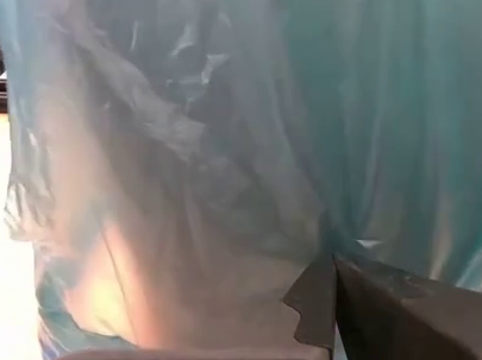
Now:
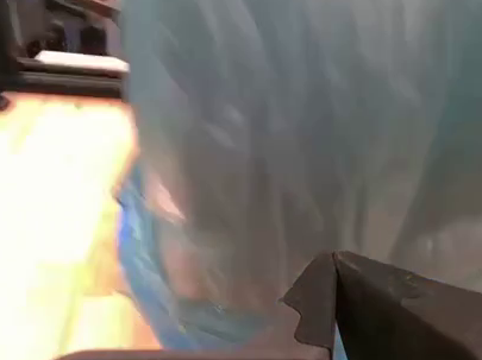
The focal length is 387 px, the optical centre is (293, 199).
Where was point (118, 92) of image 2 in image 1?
hidden
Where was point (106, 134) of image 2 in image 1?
hidden
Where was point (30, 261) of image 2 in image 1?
out of view
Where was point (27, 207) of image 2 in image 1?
out of view
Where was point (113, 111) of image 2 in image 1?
hidden
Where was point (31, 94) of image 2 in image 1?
out of view
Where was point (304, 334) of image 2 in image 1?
on the gripper
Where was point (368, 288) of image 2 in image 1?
on the gripper
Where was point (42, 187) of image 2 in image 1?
out of view
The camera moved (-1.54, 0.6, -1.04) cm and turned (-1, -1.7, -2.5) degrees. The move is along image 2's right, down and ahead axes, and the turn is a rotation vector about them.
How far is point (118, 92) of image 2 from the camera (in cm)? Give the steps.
In image 1: hidden, so can't triangulate
Depth ≈ 50.8 cm
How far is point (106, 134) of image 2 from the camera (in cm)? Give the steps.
In image 1: hidden, so can't triangulate
Depth ≈ 42.9 cm
